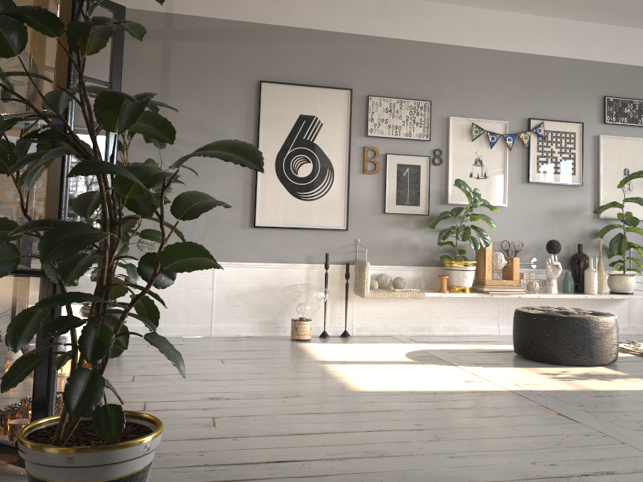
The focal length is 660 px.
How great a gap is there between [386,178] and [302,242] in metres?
0.93

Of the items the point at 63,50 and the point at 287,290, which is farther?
the point at 287,290

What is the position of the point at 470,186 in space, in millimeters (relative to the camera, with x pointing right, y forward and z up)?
(1348, 5938, 491)

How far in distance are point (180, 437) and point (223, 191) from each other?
2.99m

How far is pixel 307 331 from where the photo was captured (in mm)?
5303

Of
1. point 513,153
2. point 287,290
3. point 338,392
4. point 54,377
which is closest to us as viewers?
point 54,377

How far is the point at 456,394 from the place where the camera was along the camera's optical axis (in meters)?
3.62

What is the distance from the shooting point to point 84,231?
5.43 feet

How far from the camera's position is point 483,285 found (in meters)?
5.70

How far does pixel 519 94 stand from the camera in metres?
6.07

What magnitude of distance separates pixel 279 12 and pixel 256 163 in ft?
14.3

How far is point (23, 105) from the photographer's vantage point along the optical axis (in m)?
2.40

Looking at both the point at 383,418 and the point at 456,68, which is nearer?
the point at 383,418

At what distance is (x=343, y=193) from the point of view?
5.67m

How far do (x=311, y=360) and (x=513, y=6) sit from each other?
12.2 ft

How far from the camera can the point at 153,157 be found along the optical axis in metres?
5.34

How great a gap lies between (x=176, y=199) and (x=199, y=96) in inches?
148

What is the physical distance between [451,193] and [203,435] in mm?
3737

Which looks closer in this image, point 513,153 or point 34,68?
point 34,68

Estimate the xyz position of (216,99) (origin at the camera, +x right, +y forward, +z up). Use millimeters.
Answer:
(-870, 5445, 1170)

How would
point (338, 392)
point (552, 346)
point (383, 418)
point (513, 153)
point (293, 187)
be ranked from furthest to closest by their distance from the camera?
1. point (513, 153)
2. point (293, 187)
3. point (552, 346)
4. point (338, 392)
5. point (383, 418)

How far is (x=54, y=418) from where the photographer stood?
1.90m

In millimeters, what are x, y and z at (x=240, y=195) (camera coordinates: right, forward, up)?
(-670, 5502, 378)
